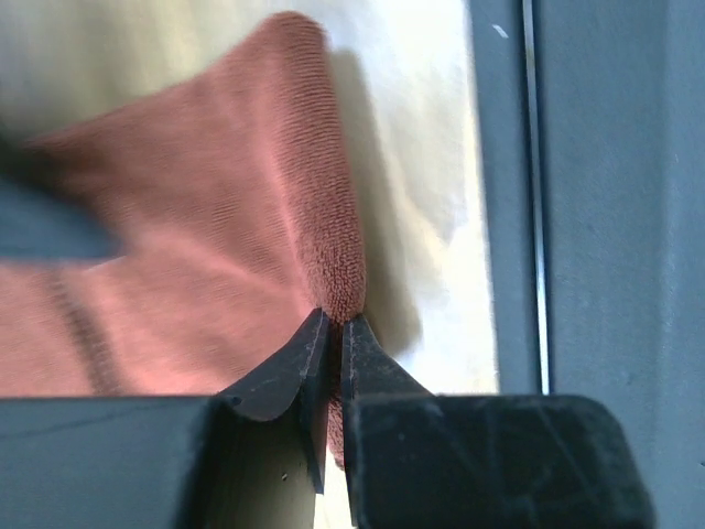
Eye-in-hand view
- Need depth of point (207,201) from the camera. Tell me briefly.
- From the lens, point (207,201) is about 0.172 m away.
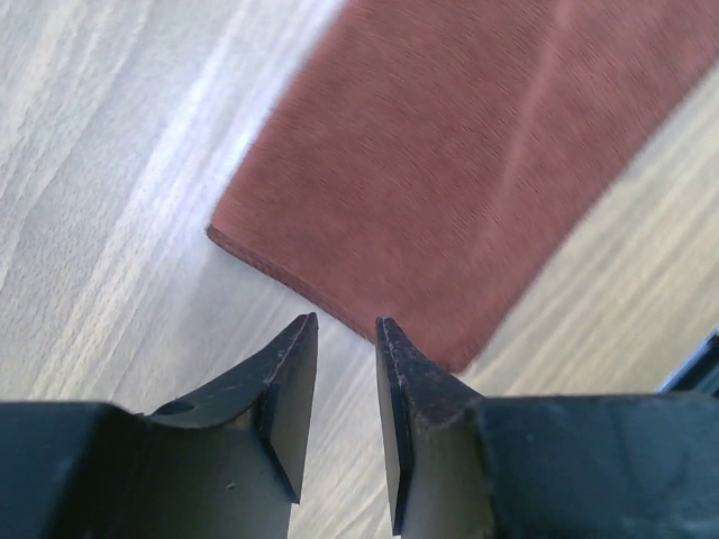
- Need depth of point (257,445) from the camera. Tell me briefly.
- From the lens, point (257,445) is about 0.070 m away.
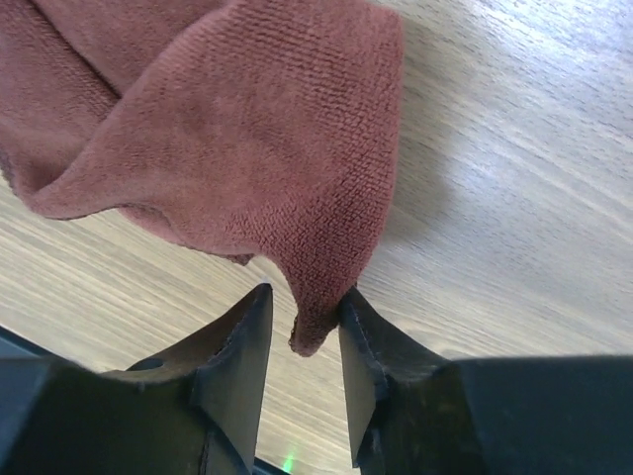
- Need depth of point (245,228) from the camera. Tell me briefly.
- From the lens, point (245,228) is about 0.138 m away.
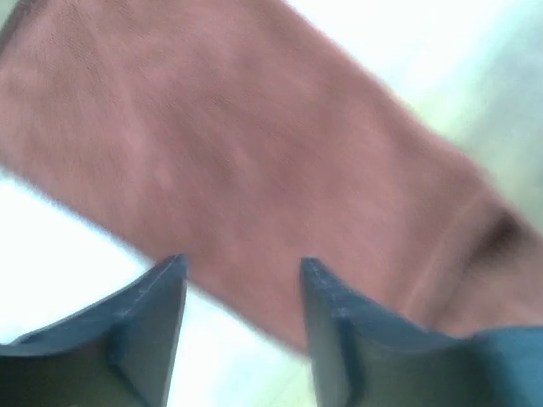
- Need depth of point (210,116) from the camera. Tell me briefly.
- From the lens, point (210,116) is about 0.213 m away.
